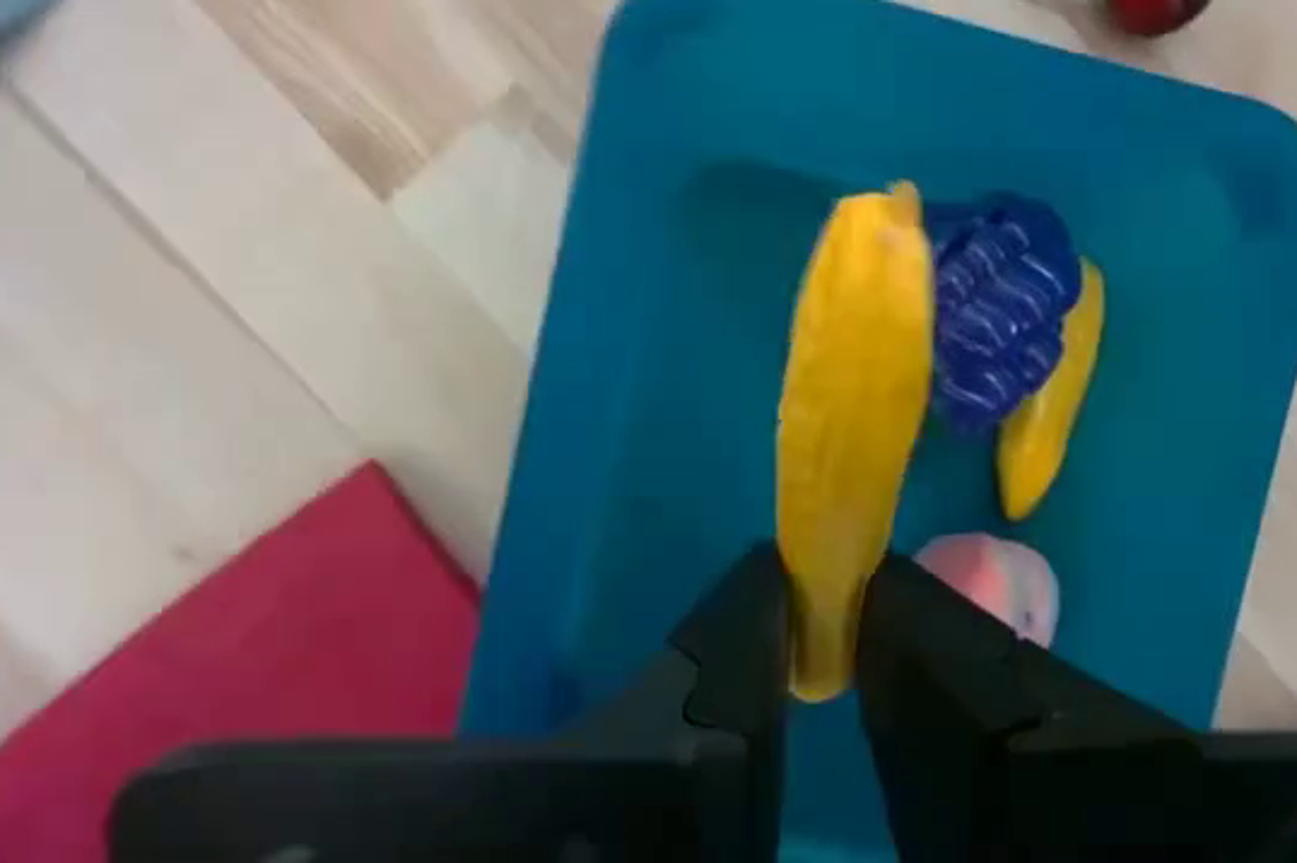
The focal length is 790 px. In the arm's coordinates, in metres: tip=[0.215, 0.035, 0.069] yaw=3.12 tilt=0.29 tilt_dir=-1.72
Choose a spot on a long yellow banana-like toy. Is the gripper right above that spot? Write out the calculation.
Long yellow banana-like toy: at (849, 406)
Spot straight below the gripper: (771, 481)
Gap right in the image ≈ -0.002 m
Gap up in the image ≈ 0.024 m
Image right, in the arm's axes = (cos(yaw), sin(yaw)) = (cos(3.12), sin(3.12)) = (-1.000, 0.022)
Image up, in the arm's axes = (-sin(yaw), cos(yaw)) = (-0.022, -1.000)
Move = gap right × image right + gap up × image up = -0.002 × (-1.000, 0.022) + 0.024 × (-0.022, -1.000) = (0.001, -0.024) m
Target = tip + move = (0.215, 0.035) + (0.001, -0.024) = (0.216, 0.011) m
Length of the move = √(0.001² + (-0.024)²) = 0.024 m
Lined up (within 0.02 m)? 0.024 ≥ 0.02, so no
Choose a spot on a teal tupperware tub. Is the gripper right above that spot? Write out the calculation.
Teal tupperware tub: at (695, 454)
Spot straight below the gripper: (771, 481)
Gap right in the image ≈ -0.019 m
Gap up in the image ≈ 0.008 m
Image right, in the arm's axes = (cos(yaw), sin(yaw)) = (cos(3.12), sin(3.12)) = (-1.000, 0.022)
Image up, in the arm's axes = (-sin(yaw), cos(yaw)) = (-0.022, -1.000)
Move = gap right × image right + gap up × image up = -0.019 × (-1.000, 0.022) + 0.008 × (-0.022, -1.000) = (0.019, -0.008) m
Target = tip + move = (0.215, 0.035) + (0.019, -0.008) = (0.234, 0.027) m
Length of the move = √(0.019² + (-0.008)²) = 0.021 m
Lined up (within 0.02 m)? 0.021 ≥ 0.02, so no
